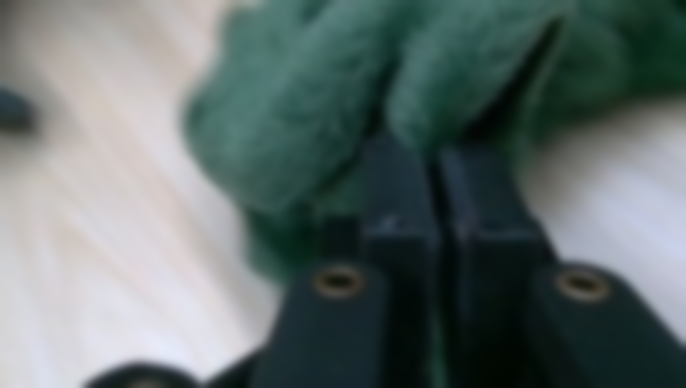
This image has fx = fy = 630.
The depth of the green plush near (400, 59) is 0.109 m.
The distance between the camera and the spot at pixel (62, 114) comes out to 0.232 m.
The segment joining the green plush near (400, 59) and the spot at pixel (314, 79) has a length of 0.016 m.
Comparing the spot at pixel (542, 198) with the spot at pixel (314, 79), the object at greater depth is the spot at pixel (542, 198).
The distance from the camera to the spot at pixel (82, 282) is 0.193 m.
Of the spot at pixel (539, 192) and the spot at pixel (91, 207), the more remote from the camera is the spot at pixel (91, 207).
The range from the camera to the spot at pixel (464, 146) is 0.097 m.
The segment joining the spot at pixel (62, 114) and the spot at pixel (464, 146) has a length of 0.183 m.
